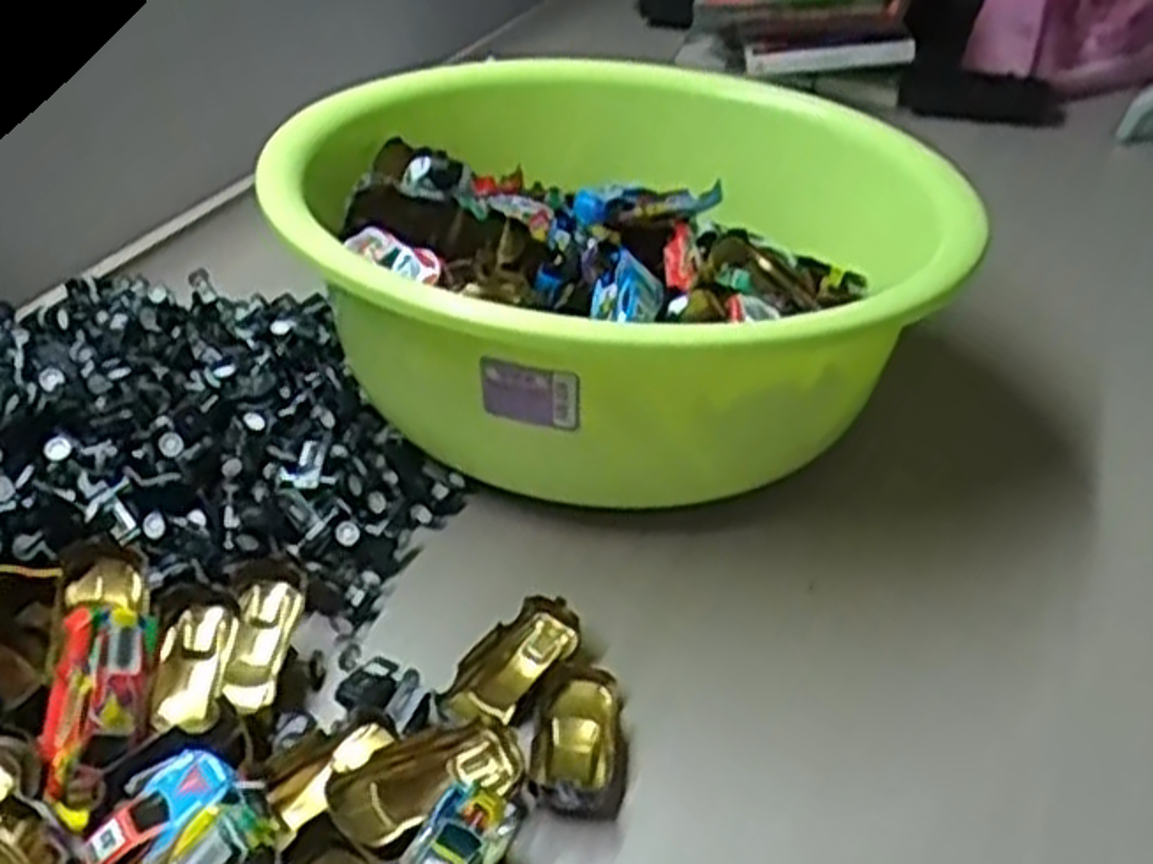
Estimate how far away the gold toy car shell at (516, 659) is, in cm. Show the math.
Edge pixels: (564, 601), (451, 724)
Actual size ≈ 6.3 cm
Size in pixels = sqrt((564 - 451)^2 + (724 - 601)^2) = 167 px
Focal length ≈ 1180 px
Distance = focal length * actual size / size in pixels = 1180 * 6.3 / 167 = 44.5 cm
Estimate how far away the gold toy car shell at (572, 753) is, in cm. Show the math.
Edge pixels: (589, 665), (574, 818)
Actual size ≈ 5.5 cm
Size in pixels = sqrt((589 - 574)^2 + (818 - 665)^2) = 154 px
Distance = focal length * actual size / size in pixels = 1180 * 5.5 / 154 = 42.1 cm
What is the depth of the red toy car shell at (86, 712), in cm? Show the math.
Edge pixels: (113, 607), (73, 832)
Actual size ≈ 6.8 cm
Size in pixels = sqrt((113 - 73)^2 + (832 - 607)^2) = 229 px
Distance = focal length * actual size / size in pixels = 1180 * 6.8 / 229 = 35.0 cm
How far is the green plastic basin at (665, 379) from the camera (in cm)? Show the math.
Edge pixels: (258, 207), (986, 207)
Actual size ≈ 35.6 cm
Size in pixels = 986 - 258 = 728 px
Distance = focal length * actual size / size in pixels = 1180 * 35.6 / 728 = 57.7 cm
